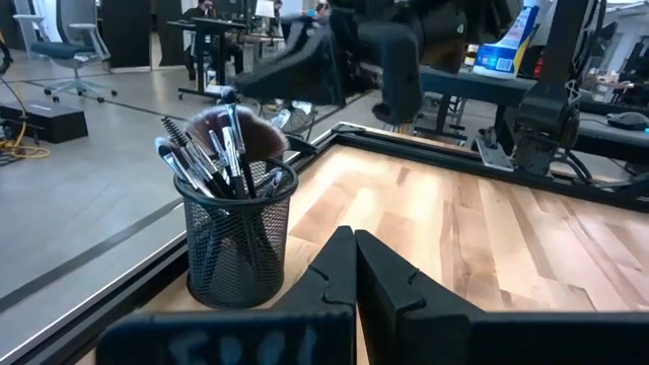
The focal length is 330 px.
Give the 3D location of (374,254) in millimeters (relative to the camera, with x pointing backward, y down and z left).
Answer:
(-85, 18, -12)

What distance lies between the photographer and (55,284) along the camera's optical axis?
1297 millimetres

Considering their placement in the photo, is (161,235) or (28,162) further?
(28,162)

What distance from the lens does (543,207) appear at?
1.645 feet

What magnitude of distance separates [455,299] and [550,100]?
57.3cm

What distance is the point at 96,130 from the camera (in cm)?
278.7

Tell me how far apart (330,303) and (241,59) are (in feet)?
14.33

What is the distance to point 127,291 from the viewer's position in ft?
0.79

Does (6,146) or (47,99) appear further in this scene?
(47,99)

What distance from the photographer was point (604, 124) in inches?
34.19

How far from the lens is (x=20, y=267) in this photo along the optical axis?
135.4 centimetres

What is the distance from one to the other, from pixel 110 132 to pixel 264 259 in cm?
314.8

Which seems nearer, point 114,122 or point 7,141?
point 7,141

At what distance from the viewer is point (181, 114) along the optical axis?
134.82 inches

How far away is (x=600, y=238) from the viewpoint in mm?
432

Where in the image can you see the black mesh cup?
(235, 243)

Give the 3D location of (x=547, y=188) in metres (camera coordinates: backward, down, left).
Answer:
(-0.560, 0.004, -0.378)

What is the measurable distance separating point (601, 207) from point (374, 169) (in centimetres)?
37.3
